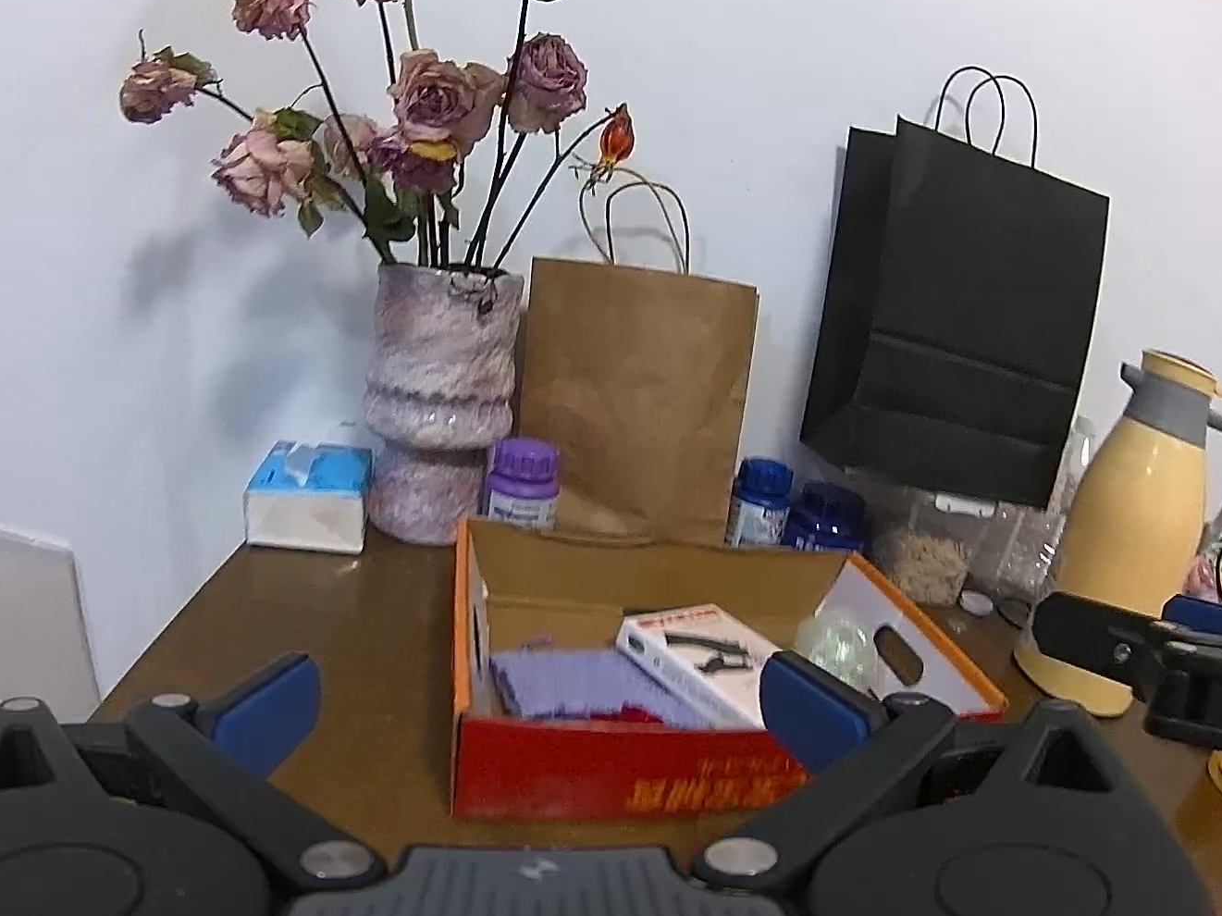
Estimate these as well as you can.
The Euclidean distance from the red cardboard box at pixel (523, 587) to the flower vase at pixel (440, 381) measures 174 mm.
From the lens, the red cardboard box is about 522 mm away.
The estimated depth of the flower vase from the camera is 542 mm.
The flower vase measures 127 mm across.
